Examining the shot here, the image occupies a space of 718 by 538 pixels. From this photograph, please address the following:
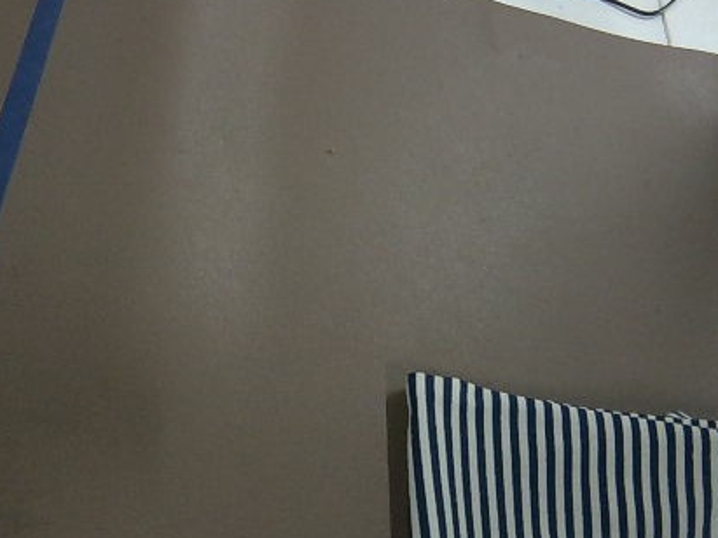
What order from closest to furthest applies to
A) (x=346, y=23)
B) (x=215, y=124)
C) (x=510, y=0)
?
1. (x=215, y=124)
2. (x=346, y=23)
3. (x=510, y=0)

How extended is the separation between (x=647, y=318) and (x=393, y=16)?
7.05 inches

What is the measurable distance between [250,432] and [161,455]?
0.030 meters

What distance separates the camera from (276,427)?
27.6 centimetres

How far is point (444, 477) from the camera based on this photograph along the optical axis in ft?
0.942

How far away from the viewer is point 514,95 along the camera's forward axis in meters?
0.382

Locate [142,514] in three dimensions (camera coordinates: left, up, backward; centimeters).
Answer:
(6.6, -7.4, -25.1)

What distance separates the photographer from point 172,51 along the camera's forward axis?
0.331 meters

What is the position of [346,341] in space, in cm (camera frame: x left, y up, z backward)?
(0.5, -2.6, -29.8)

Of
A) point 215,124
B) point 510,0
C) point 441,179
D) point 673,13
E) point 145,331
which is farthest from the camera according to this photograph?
point 673,13

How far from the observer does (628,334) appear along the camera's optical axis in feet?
1.119

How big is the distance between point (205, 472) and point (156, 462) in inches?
0.62

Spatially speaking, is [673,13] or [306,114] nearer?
[306,114]

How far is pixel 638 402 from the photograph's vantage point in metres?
0.328

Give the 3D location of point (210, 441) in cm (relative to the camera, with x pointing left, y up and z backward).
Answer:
(4.8, -5.6, -26.7)

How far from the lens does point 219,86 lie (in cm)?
33.0

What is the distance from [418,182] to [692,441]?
147 millimetres

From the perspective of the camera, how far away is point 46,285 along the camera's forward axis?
10.70 inches

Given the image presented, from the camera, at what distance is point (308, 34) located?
14.10 inches

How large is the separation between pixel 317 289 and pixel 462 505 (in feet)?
0.300

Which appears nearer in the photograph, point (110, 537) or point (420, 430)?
point (110, 537)

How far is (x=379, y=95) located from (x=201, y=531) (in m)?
0.196

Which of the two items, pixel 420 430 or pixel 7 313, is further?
pixel 420 430
